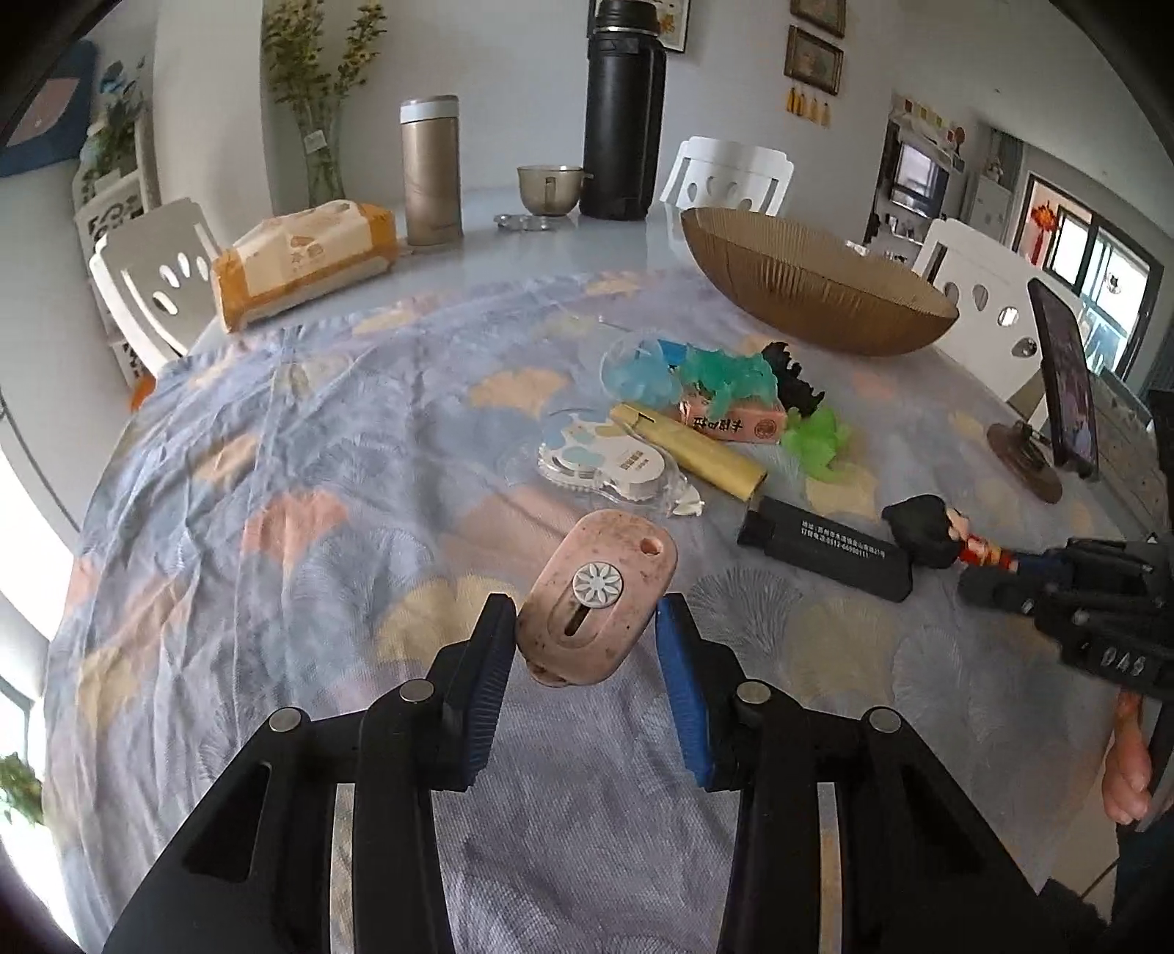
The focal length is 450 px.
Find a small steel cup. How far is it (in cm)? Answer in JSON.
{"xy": [546, 188], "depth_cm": 55.9}
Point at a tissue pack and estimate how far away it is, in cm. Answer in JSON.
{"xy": [304, 257], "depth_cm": 32.5}
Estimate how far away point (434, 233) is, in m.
0.446
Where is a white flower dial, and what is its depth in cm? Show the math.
Position in the image: (596, 596)
Opposite edges: (573, 593), (621, 576)
Span in pixels = √((621 − 573)² + (593 − 576)²) = 51 px
Real span ≈ 1.4 cm
Distance = focal length × real span ÷ span in pixels = 450 × 1.4 ÷ 51 = 12.4 cm
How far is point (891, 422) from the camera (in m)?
0.249
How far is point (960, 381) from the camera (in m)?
0.322
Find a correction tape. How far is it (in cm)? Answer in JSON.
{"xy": [606, 461], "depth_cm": 18.4}
